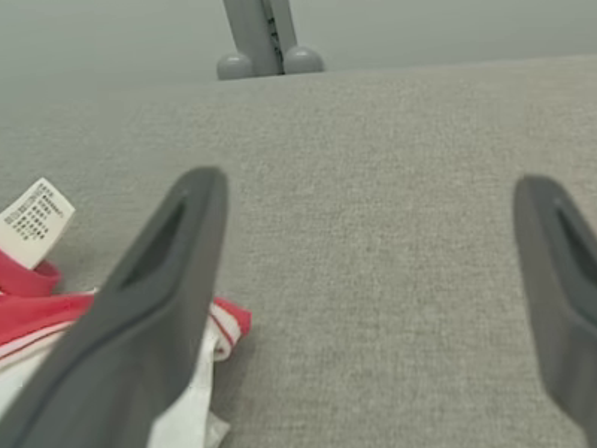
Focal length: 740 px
Ranking point column 117, row 138 and point column 297, row 387 by depth, the farther comes out as point column 117, row 138.
Ranking point column 152, row 294 and point column 73, row 133 by depth, the farther comes out as point column 73, row 133.
Ranking point column 412, row 254 and point column 418, row 18 by depth, the farther comes out as point column 418, row 18.
